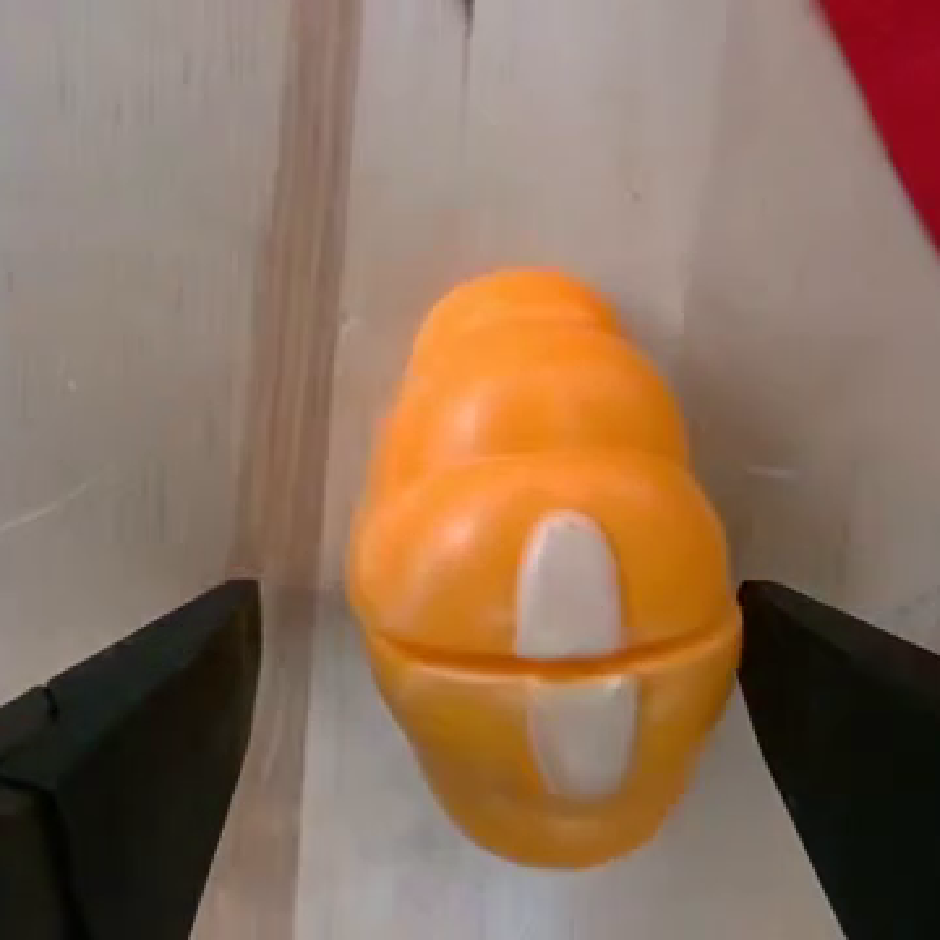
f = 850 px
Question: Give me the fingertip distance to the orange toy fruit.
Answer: 1.3 inches in a straight line.

